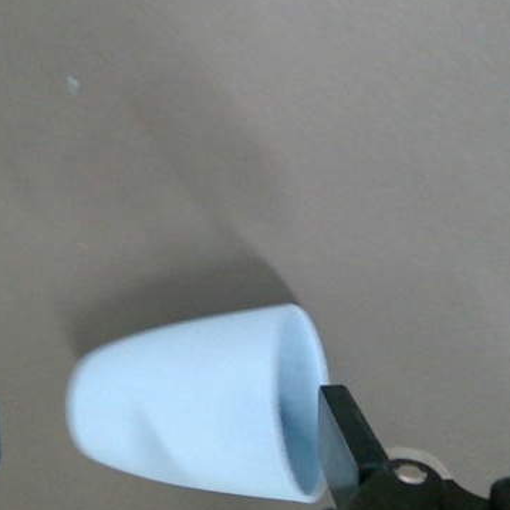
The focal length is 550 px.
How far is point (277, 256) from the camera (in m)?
0.264
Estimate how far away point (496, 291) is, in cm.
23.6
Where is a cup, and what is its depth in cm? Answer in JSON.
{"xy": [198, 404], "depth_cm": 21.8}
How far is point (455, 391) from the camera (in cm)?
24.8
